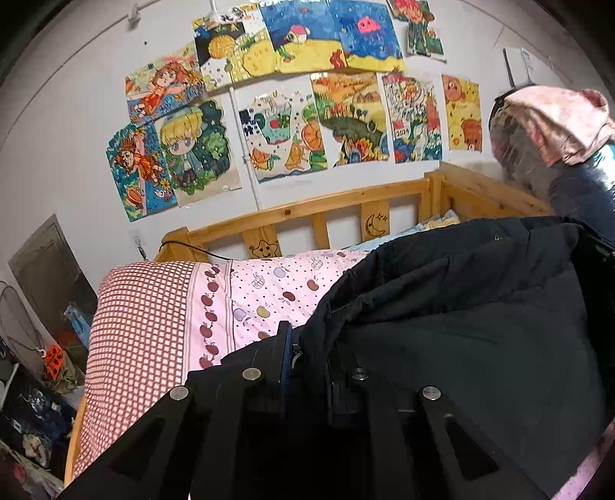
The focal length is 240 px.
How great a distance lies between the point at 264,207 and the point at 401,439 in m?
0.869

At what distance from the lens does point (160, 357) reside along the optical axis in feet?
0.821

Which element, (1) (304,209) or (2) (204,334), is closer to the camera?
(2) (204,334)

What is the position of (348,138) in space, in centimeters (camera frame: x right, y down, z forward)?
(16.2, -47.1, 76.5)

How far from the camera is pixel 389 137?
30.58 inches

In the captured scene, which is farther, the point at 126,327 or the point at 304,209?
the point at 304,209

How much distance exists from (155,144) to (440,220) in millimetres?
1122

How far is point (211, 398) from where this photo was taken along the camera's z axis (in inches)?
2.57

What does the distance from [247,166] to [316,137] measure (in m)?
0.265

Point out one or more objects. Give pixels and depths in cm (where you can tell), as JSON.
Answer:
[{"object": "black coat", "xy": [461, 327]}, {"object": "bed", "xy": [269, 285], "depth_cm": 37.0}]

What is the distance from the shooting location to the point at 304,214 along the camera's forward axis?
2.732 ft

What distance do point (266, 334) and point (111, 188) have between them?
3.008 ft

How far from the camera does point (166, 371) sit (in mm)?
240

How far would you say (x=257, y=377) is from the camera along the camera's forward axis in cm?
7.1

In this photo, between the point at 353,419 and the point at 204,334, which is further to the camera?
the point at 204,334

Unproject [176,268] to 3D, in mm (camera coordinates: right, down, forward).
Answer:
(-210, 2, 352)

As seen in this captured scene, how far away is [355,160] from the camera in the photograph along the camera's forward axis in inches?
32.03

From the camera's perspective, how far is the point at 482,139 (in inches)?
31.54
